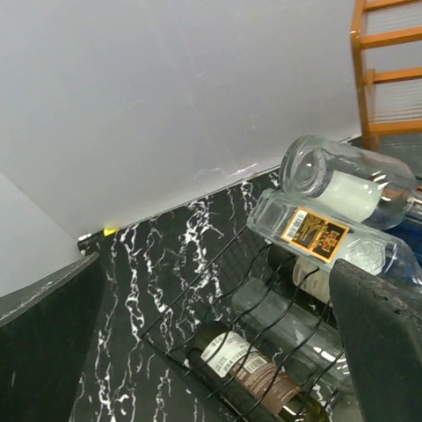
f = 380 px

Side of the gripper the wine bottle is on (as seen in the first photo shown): right
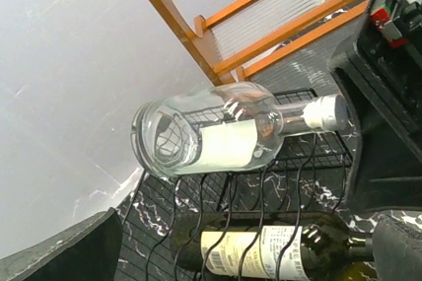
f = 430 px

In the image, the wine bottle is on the right.
